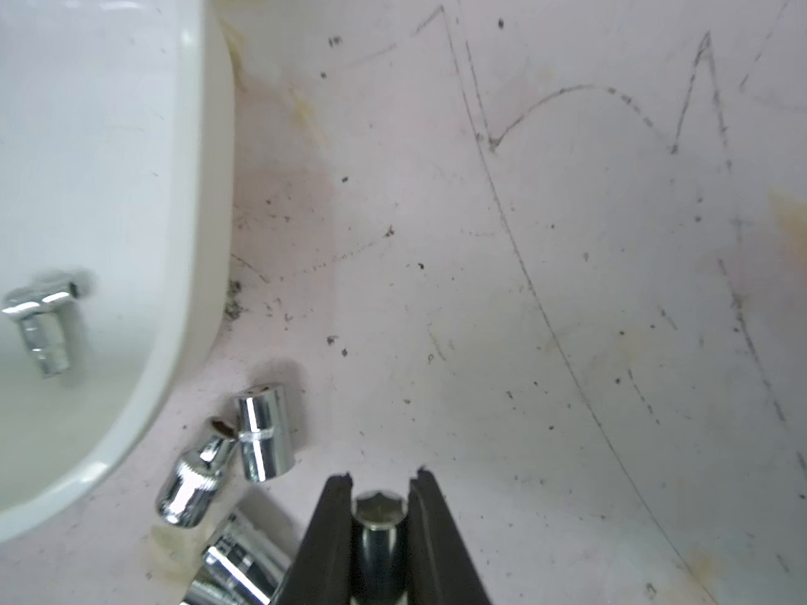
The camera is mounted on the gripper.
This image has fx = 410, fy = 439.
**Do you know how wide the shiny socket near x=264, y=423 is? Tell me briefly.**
Best guess: 17 millimeters.

